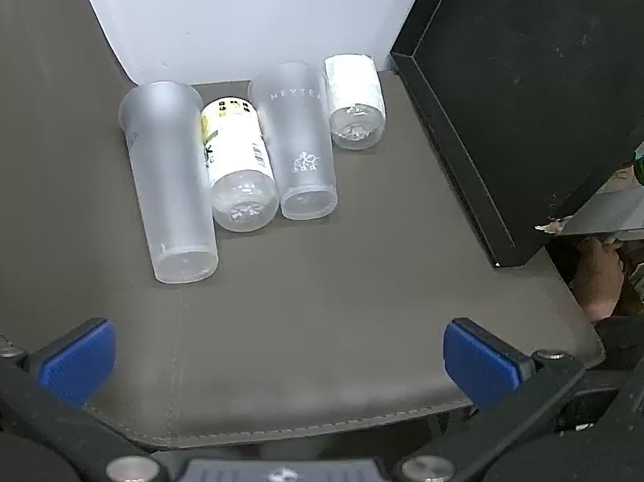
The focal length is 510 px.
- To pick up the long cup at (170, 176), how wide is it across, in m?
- Close to 0.065 m.
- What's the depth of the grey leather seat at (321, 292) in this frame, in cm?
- Its depth is about 41.7 cm.
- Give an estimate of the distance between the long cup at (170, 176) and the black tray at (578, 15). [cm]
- They're about 36.4 cm apart.
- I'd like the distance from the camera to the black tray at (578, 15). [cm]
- Its depth is about 33.8 cm.
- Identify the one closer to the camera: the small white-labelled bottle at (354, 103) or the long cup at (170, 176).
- Closer: the long cup
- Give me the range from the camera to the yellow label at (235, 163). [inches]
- 16.7 in or so.
